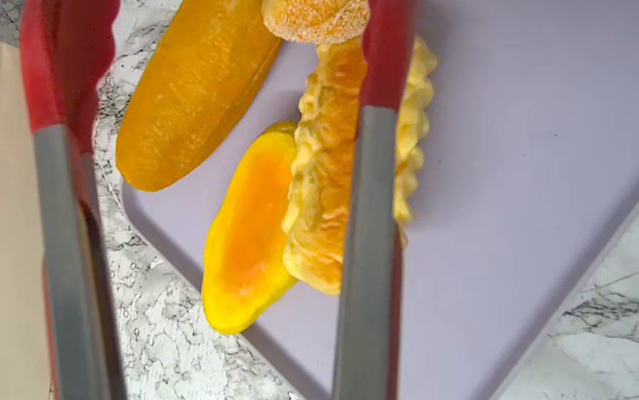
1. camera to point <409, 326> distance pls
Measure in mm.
299 mm.
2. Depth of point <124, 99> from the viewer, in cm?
37.2 cm.
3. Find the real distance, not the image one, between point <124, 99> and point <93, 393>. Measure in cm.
34.1 cm.
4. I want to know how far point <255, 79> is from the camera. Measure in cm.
30.8 cm.
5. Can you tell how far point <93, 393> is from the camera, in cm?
7.2 cm.
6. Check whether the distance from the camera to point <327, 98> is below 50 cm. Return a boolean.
True
